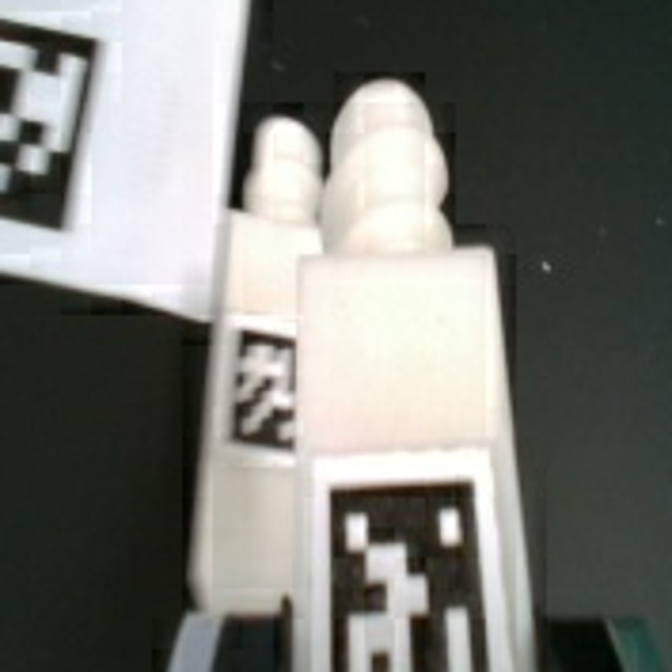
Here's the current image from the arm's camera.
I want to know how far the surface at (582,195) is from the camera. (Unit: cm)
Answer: 21.6
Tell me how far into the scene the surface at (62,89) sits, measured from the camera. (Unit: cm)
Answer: 21.3
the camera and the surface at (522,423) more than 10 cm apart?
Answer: Yes.
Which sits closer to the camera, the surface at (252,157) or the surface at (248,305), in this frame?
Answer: surface at (248,305)
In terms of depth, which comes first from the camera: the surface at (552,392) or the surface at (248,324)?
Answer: surface at (248,324)
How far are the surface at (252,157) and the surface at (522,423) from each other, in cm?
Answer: 10.5
